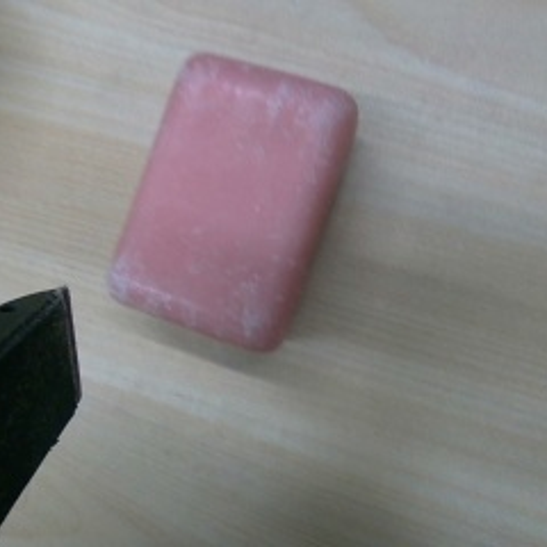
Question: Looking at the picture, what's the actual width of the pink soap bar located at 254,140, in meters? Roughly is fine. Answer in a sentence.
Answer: The real-world width of the pink soap bar located at 254,140 is close to 0.05 m.

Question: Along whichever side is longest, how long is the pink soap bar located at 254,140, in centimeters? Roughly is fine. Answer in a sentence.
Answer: Lengthwise, the pink soap bar located at 254,140 comes in at around 7 cm.

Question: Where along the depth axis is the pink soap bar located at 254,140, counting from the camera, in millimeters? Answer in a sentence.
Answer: From where the picture was taken, the pink soap bar located at 254,140 is about 134 mm away.

